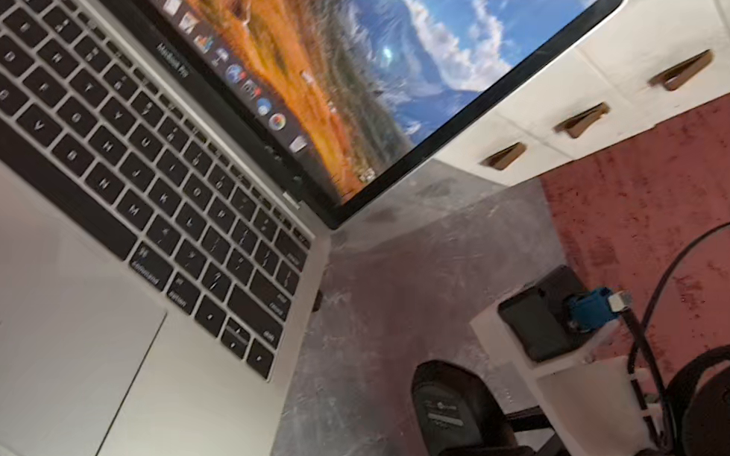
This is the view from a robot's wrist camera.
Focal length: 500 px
The distance from the camera to the spot at <117, 24> comes out to 26.8 centimeters.
Of the spot at <227, 298> and the spot at <287, 241>, the one with the larger depth is the spot at <287, 241>.
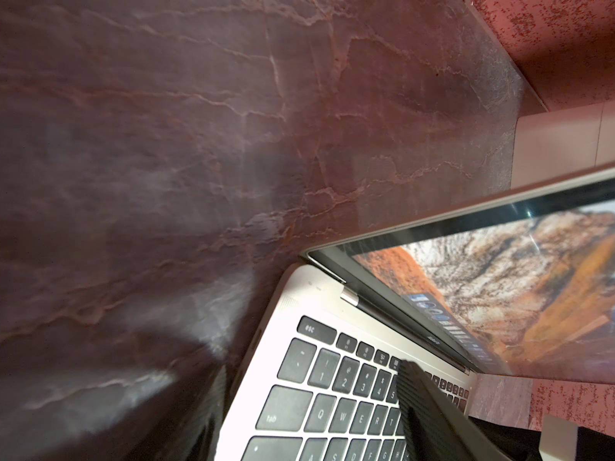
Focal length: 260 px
The distance from the camera to the spot at <115, 287> comes out to 7.7 centimeters.
Of the spot at <63, 290> and the spot at <215, 238>, the one with the larger depth is the spot at <215, 238>.
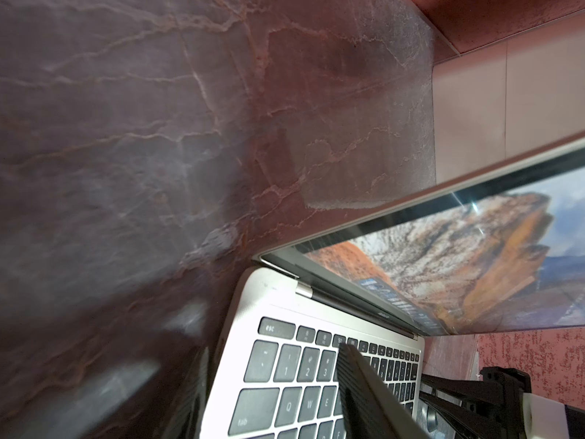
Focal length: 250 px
The distance from the camera to the spot at <546, 181> comes out to 6.9 centimeters.
Of the spot at <324, 293> and the spot at <261, 219>, the one with the larger depth is the spot at <324, 293>.
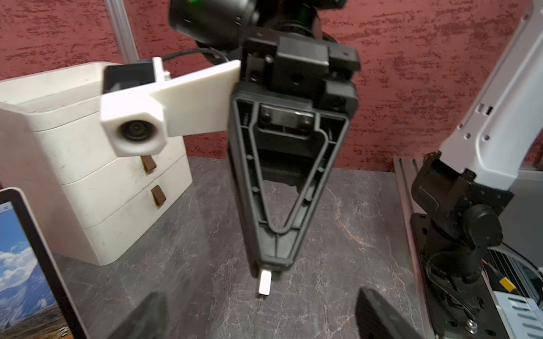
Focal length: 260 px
The distance from the camera to the spot at <397, 119> comes out to 61.1 centimeters.
Of the spot at <121, 146> and the spot at <458, 194>, the one with the larger depth is the spot at <458, 194>.
